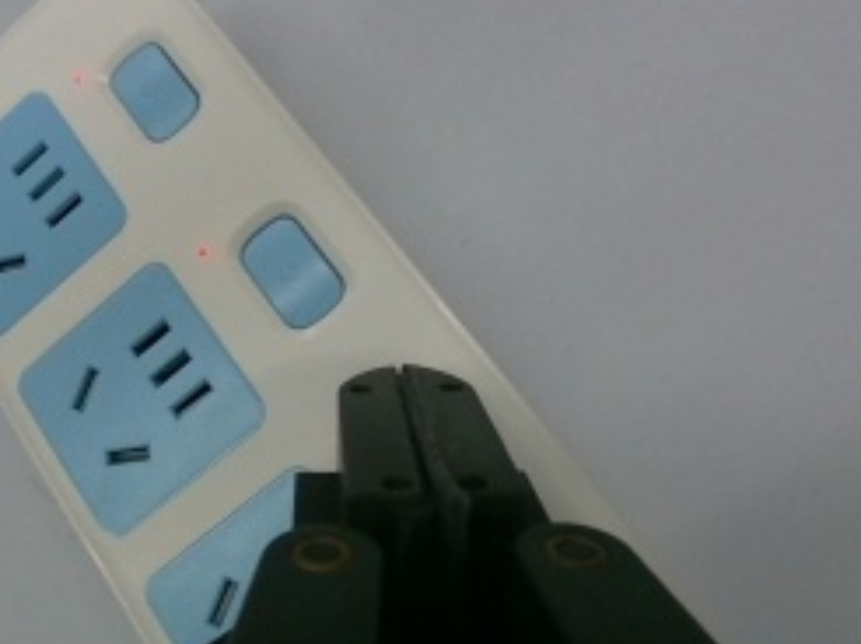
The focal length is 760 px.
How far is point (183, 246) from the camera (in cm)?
12.5
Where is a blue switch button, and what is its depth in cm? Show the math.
Location: (285, 264)
Edge pixels: (259, 229), (325, 316)
Apparent size = sqrt((325 - 259)^2 + (316 - 229)^2) = 109 px
Actual size: about 1.8 cm
Depth = focal length * actual size / apparent size = 760 * 1.8 / 109 = 12.6 cm
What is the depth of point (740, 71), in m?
0.135
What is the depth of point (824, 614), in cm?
12.2
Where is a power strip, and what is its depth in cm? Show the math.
Location: (173, 278)
Edge pixels: (53, 491), (378, 225)
Apparent size = sqrt((378 - 53)^2 + (491 - 225)^2) = 420 px
Actual size: about 6.9 cm
Depth = focal length * actual size / apparent size = 760 * 6.9 / 420 = 12.5 cm
